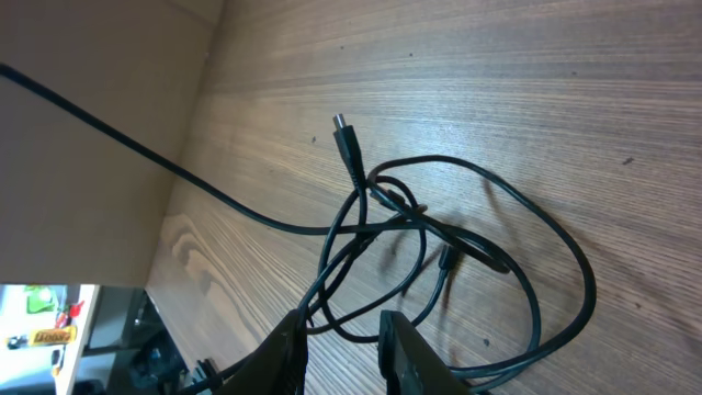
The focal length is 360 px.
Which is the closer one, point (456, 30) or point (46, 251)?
point (456, 30)

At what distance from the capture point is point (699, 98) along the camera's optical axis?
0.221 meters

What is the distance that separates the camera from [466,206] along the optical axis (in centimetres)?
31.9

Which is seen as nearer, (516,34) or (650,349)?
(650,349)

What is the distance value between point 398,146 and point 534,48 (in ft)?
0.500

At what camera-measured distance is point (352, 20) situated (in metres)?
0.479

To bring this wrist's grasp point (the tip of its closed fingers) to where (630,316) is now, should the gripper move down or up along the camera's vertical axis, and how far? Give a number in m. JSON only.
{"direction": "down", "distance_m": 0.042}

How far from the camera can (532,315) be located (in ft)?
0.865

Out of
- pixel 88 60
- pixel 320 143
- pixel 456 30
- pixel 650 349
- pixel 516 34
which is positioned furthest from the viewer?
pixel 88 60

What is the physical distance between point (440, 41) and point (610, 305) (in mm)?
282

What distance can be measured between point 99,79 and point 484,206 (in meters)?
0.790

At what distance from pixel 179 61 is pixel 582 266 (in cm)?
86.5

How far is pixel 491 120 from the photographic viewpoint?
0.316 metres

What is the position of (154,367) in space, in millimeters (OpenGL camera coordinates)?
(-1081, -953, -1971)

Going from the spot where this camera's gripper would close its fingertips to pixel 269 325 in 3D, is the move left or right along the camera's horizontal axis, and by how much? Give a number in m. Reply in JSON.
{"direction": "left", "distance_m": 0.109}

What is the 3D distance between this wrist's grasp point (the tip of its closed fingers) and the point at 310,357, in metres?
0.371

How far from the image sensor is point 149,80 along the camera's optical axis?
78.0 centimetres

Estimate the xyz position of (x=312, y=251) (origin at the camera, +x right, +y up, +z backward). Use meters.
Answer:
(-0.045, -0.071, -0.458)

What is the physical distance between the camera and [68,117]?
705mm

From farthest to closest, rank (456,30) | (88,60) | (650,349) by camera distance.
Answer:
(88,60)
(456,30)
(650,349)

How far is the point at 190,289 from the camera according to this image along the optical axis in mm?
703

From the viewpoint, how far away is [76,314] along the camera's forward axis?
1.780 meters

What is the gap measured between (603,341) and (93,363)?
109.55 inches

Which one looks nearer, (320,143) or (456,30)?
(456,30)

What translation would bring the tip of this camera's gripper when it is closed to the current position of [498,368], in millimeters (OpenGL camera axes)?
(111, -91, -165)

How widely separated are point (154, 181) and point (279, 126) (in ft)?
1.486

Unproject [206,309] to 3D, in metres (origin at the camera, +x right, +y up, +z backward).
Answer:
(-0.255, -0.205, -0.641)
